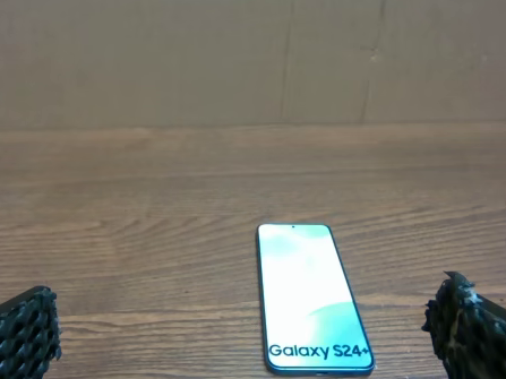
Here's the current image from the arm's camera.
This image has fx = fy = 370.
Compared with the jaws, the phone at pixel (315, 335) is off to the right.
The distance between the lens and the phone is 26.8 cm.
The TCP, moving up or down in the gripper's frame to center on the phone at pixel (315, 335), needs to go 15.0 cm down.
